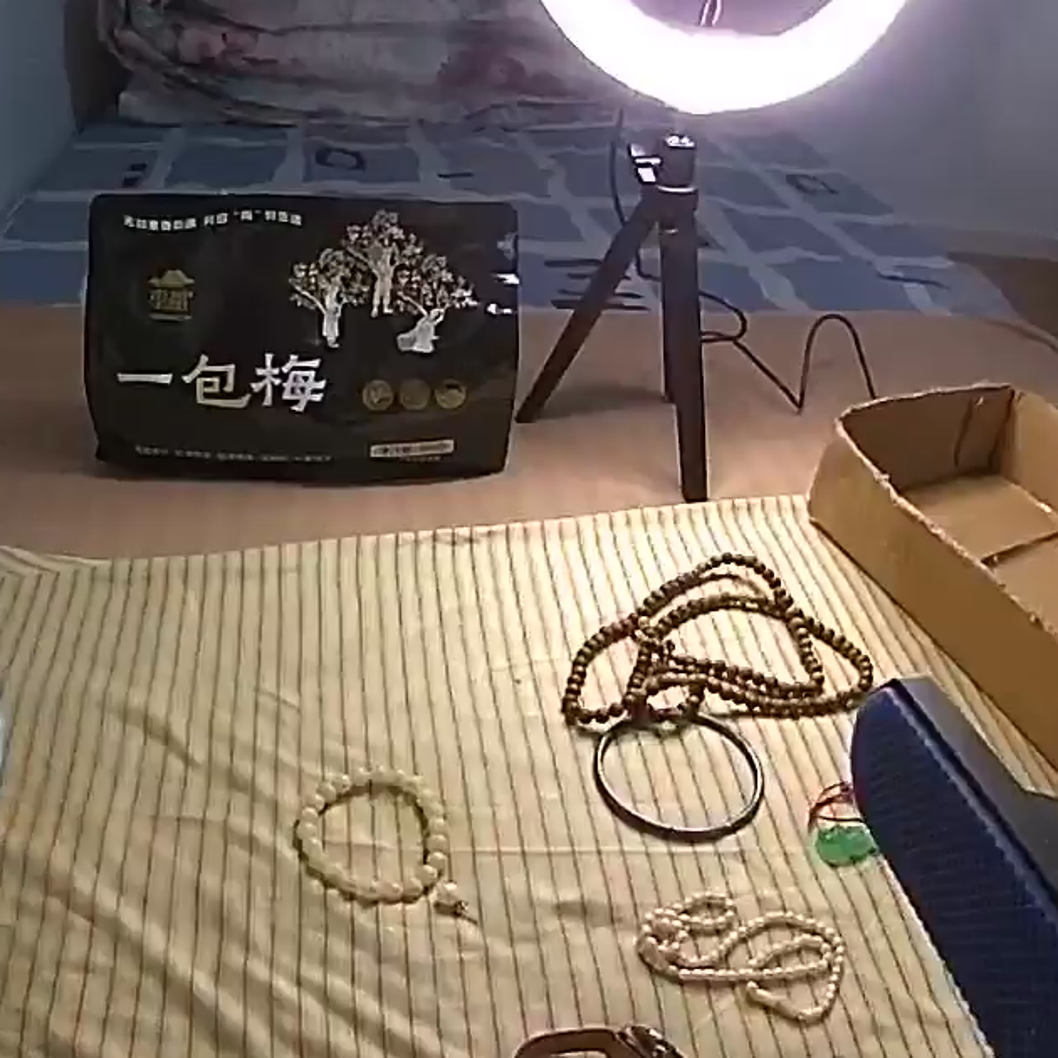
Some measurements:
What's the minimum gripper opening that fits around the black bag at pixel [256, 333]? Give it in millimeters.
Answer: 152 mm.
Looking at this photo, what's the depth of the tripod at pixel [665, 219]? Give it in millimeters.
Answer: 555 mm.
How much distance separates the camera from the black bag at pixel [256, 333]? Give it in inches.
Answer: 21.5 in.
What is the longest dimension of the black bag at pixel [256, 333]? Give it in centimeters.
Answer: 23.4 cm.
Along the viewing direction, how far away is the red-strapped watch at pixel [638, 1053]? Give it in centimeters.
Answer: 26.4 cm.
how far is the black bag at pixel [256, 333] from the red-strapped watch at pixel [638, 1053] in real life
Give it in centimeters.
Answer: 39.6 cm.
